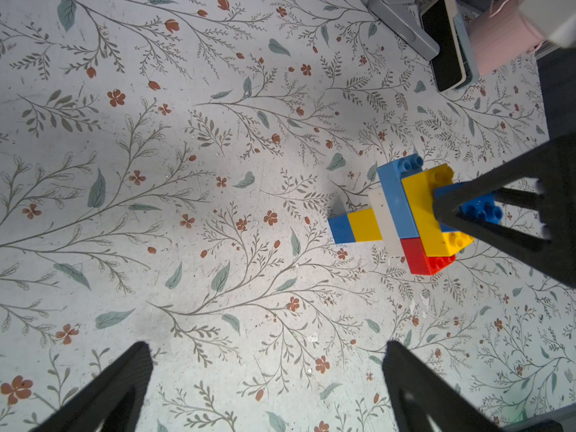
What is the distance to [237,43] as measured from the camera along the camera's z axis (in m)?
0.294

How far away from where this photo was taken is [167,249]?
229 mm

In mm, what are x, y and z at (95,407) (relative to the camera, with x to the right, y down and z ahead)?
(-52, 49, 60)

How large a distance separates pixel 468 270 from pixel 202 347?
0.412 m

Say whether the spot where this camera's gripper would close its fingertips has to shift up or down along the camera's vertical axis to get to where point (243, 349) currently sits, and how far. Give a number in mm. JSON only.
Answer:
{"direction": "down", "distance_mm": 80}

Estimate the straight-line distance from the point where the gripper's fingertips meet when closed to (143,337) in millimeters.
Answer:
178

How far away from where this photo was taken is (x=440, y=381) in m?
0.076

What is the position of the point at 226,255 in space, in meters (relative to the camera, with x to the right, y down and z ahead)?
(-0.067, 0.040, 0.254)

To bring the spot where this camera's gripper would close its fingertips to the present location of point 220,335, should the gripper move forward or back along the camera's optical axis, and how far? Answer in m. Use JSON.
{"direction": "forward", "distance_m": 0.146}

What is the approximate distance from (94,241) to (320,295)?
0.797ft

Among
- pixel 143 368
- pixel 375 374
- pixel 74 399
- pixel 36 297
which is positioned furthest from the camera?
pixel 375 374

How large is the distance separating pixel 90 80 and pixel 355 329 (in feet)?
1.274

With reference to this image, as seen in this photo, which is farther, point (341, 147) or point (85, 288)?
point (341, 147)

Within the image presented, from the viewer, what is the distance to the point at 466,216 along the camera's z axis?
0.571ft

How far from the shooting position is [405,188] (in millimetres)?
209

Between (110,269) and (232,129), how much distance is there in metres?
0.184

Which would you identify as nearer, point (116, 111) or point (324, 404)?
point (116, 111)

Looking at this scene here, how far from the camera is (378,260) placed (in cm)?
34.0

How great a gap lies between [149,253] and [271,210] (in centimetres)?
13.6

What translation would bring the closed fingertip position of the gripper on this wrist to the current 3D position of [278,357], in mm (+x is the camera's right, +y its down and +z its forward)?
(-2, 94, 168)

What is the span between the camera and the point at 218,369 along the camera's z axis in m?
0.235

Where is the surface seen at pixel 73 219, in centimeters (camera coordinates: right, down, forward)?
(-19.3, 0.3, 19.9)

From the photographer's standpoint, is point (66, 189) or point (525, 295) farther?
point (525, 295)

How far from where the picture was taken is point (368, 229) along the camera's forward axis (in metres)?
0.260

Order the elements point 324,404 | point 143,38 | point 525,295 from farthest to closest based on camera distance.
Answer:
point 525,295 > point 324,404 > point 143,38

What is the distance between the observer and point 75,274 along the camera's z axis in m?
0.194

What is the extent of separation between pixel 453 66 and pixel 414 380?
1.633ft
